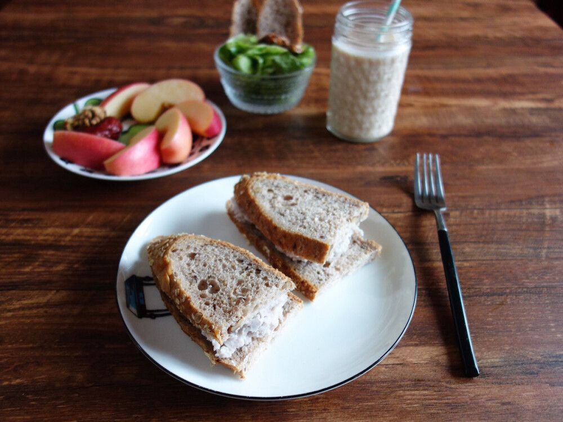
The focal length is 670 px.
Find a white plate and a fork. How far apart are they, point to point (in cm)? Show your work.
White plate: at (305, 337), depth: about 43.6 cm
Fork: at (438, 205), depth: about 53.5 cm
Difference in the image plane: about 14.0 cm
Depth difference = 53.5 - 43.6 = 9.9 cm
Total distance = sqrt(difference in the image plane^2 + depth difference^2) = sqrt(14.0^2 + 9.9^2) = 17.1 cm
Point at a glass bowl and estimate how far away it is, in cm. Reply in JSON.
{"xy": [263, 89], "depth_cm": 62.4}
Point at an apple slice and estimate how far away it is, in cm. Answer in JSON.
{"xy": [163, 98], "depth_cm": 62.4}
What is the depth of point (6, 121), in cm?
62.6
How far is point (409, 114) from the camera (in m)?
0.658
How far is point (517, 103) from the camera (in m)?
0.670
